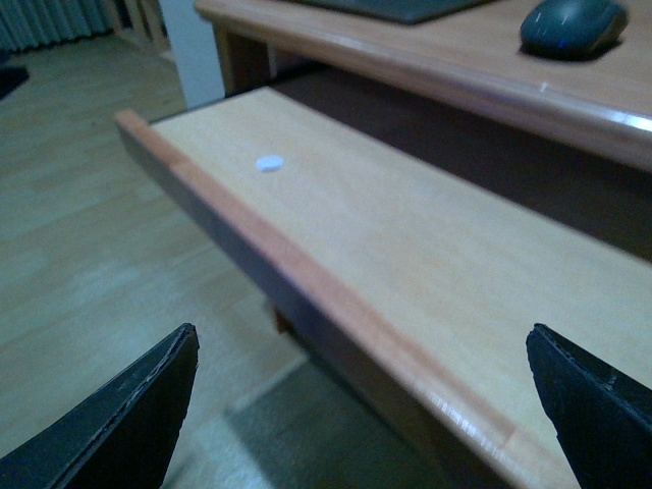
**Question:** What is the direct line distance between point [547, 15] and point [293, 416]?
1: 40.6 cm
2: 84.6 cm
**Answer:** 2: 84.6 cm

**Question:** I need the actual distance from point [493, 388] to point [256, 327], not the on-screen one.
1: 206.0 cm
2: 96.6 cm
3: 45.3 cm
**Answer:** 2: 96.6 cm

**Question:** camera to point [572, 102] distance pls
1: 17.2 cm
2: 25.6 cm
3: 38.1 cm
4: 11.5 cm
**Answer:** 2: 25.6 cm

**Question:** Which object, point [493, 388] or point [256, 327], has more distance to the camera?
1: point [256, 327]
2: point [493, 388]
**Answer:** 1: point [256, 327]

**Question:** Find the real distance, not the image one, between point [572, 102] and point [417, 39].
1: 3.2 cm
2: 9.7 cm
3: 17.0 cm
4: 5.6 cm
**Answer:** 3: 17.0 cm

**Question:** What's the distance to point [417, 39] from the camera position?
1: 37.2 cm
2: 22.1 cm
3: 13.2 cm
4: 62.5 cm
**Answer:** 1: 37.2 cm

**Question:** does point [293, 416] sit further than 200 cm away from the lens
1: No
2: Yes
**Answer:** 1: No

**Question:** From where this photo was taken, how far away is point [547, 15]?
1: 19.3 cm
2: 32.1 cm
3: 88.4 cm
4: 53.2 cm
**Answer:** 2: 32.1 cm

